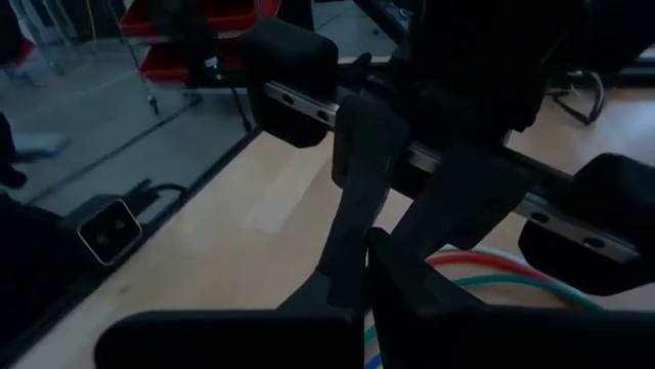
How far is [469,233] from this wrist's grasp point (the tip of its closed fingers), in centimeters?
5.2

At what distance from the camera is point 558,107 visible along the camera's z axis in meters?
0.42

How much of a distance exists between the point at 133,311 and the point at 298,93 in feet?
0.66

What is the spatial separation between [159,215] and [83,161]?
2.18 metres

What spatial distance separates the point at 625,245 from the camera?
12.2 centimetres

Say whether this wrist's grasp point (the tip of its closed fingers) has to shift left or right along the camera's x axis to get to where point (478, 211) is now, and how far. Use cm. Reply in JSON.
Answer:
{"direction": "right", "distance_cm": 4.4}

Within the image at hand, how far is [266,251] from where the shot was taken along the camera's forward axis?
270 mm

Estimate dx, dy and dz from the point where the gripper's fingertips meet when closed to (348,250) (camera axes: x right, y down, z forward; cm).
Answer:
(-0.6, -0.2, -2.3)

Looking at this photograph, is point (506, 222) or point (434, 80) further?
point (506, 222)

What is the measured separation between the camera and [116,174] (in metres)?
1.85

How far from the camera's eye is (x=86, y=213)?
0.27 metres

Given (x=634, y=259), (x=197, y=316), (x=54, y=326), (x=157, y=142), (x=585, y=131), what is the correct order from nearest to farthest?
(x=197, y=316) < (x=634, y=259) < (x=54, y=326) < (x=585, y=131) < (x=157, y=142)

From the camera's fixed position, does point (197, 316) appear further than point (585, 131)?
No

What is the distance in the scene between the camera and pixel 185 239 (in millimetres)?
287

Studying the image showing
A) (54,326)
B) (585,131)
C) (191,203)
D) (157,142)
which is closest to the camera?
(54,326)

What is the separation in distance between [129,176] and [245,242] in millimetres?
1863

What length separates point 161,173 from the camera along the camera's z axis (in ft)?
5.95

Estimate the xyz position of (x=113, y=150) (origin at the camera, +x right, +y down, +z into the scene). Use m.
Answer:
(-1.383, -0.222, 2.090)

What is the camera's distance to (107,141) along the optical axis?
218.8 cm

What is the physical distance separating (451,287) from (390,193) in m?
0.25

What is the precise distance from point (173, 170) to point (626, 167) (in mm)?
1977

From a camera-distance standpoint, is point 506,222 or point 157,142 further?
point 157,142

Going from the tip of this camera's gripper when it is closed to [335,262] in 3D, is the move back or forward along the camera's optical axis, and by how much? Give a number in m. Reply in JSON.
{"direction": "back", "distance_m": 0.031}

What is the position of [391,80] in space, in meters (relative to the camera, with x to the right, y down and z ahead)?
(0.025, -0.044, 0.139)

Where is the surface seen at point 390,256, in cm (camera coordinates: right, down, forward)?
(1.5, 1.8, 8.3)

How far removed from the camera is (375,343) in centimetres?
20.5

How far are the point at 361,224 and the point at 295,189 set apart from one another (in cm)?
22.1
